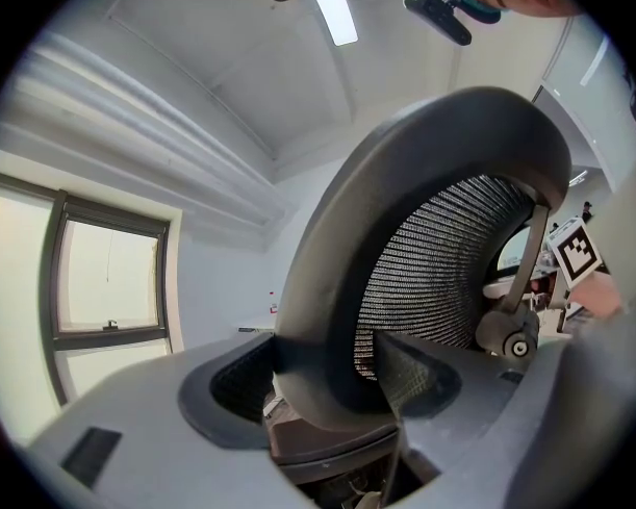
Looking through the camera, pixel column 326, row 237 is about 0.088 m away.
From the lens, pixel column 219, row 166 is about 0.938 m away.
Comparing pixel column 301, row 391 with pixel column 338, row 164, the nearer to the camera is pixel column 301, row 391.
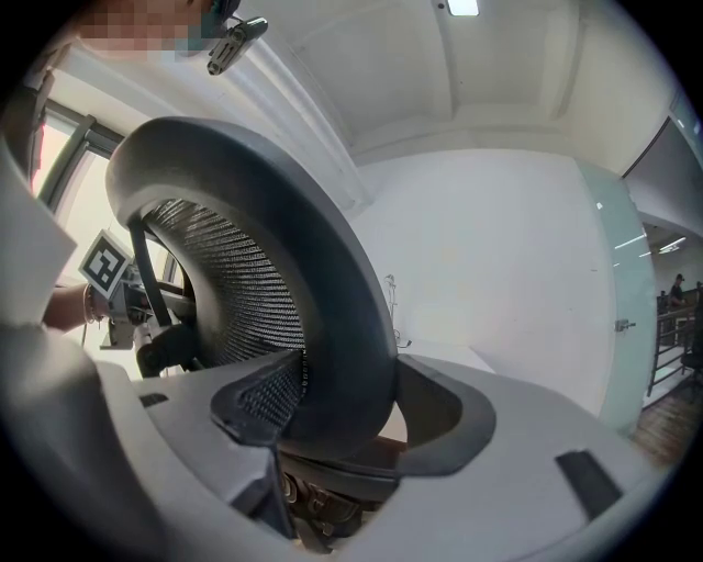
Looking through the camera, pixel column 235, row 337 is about 0.125 m away.
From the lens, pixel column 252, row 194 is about 0.066 m away.
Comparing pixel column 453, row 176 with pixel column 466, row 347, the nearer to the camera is pixel column 466, row 347.
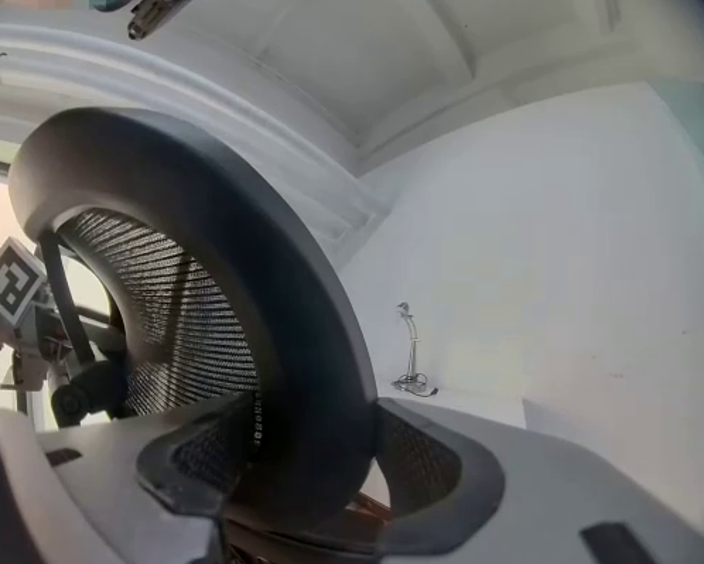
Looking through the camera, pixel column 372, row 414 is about 0.079 m away.
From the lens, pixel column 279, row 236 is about 0.068 m away.
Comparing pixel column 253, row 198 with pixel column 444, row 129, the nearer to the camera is pixel column 253, row 198.
